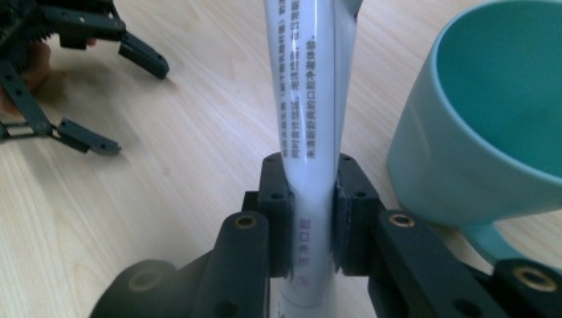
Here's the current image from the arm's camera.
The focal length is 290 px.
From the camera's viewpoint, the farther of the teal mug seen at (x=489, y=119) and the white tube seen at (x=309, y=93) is the teal mug.
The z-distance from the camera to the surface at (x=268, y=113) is 23 cm.
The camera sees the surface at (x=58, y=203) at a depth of 21 cm.
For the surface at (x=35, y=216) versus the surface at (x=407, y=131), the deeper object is the surface at (x=35, y=216).
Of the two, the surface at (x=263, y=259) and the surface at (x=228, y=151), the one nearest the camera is the surface at (x=263, y=259).
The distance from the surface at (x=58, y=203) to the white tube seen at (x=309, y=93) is 22 cm.
